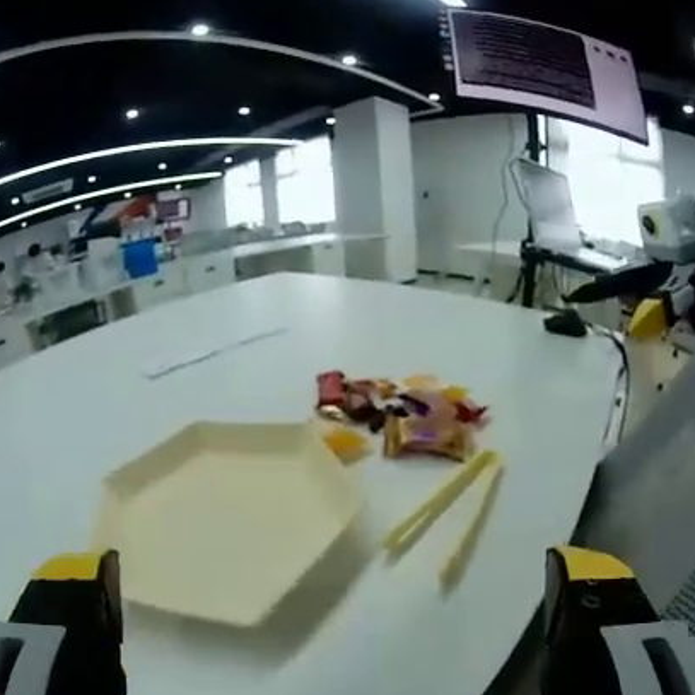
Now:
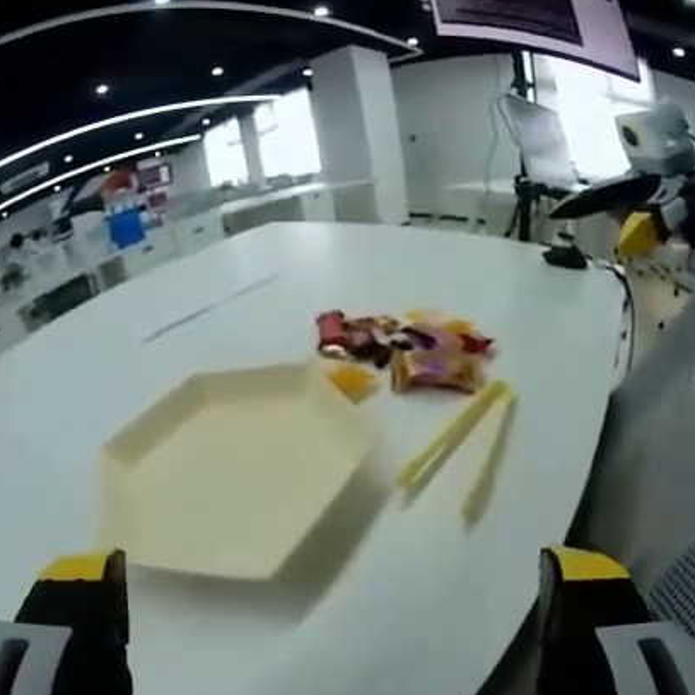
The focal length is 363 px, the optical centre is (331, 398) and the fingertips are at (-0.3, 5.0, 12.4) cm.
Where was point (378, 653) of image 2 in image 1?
out of view
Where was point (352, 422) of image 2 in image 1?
[342, 484]
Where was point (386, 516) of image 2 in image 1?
[370, 576]
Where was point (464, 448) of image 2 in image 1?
[448, 515]
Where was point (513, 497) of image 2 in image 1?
[491, 564]
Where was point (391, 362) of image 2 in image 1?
[385, 428]
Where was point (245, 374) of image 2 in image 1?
[244, 428]
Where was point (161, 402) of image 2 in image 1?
[161, 444]
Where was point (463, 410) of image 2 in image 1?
[451, 478]
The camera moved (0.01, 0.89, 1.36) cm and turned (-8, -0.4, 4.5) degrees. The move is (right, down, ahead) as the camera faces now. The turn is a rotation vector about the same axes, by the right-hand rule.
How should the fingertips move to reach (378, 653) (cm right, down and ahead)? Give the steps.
In image 1: out of view, so can't triangulate
Estimated depth ≈ 14.8 cm
Right of the camera ≈ 2.3 cm
Down from the camera ≈ 12.8 cm
Offset = (right, down, depth) - fingertips = (2.3, 12.8, 14.8) - (-0.3, 5.0, 12.4) = (2.6, 7.8, 2.4) cm
Between the fingers? no
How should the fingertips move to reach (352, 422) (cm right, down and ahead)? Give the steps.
In image 1: (342, 484)
Lens distortion: small
Corrected for the turn = (342, 484) rotated by (8, 0.4, -4.5) degrees = (349, 431)
Shift in y = 431 - 422 = 9 px, too small to triangulate
Estimated depth ≈ 25.7 cm
Right of the camera = (x - centre x) * depth / focal length = (352 - 331) * 25.7 / 363 = 1.5 cm
Down from the camera = (y - centre y) * depth / focal length = (422 - 398) * 25.7 / 363 = 1.7 cm
Offset = (right, down, depth) - fingertips = (1.5, 1.7, 25.7) - (-0.3, 5.0, 12.4) = (1.8, -3.3, 13.3) cm
Between the fingers? no
